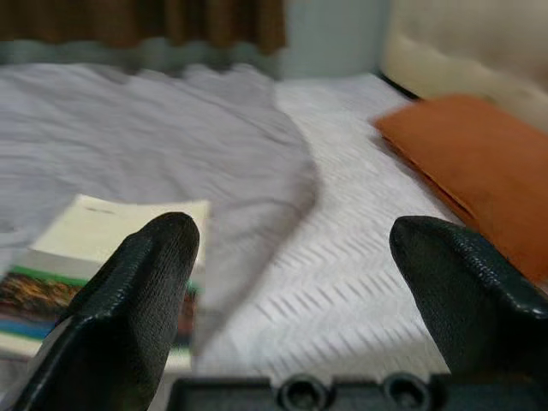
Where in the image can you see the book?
(85, 258)
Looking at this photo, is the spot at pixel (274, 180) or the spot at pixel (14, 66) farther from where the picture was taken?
the spot at pixel (14, 66)
